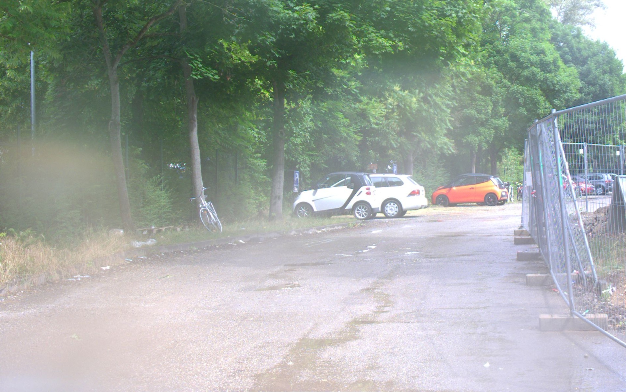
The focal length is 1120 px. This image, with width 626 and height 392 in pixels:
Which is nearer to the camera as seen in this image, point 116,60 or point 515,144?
point 116,60

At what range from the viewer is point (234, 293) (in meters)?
13.8

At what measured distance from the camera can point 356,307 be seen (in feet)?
41.3

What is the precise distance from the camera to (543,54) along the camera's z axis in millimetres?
63003

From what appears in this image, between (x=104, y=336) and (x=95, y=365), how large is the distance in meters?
1.45

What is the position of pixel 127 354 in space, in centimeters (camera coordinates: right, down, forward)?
(-154, 136, 938)

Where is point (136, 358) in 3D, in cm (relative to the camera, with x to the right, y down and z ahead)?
(-146, 138, 934)

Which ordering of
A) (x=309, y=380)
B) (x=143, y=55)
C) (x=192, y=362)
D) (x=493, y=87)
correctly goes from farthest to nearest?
(x=493, y=87) > (x=143, y=55) > (x=192, y=362) > (x=309, y=380)

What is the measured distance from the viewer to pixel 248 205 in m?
34.1

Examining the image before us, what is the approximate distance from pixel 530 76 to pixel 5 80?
143 feet

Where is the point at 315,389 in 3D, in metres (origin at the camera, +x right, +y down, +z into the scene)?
(0.03, 1.38, 7.89)

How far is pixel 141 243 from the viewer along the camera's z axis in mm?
19237

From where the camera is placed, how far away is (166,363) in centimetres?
909

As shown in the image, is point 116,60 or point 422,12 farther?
point 422,12

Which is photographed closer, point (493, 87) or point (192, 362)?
point (192, 362)

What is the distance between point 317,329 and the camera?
1098 centimetres

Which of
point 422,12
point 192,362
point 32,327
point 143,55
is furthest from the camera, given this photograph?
point 422,12

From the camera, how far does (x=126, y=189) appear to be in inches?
856

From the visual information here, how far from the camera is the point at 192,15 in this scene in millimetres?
23771

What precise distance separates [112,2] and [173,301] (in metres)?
7.95

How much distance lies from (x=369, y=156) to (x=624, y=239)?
30.3m

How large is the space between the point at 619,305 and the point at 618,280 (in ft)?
3.57

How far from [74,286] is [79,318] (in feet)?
9.41
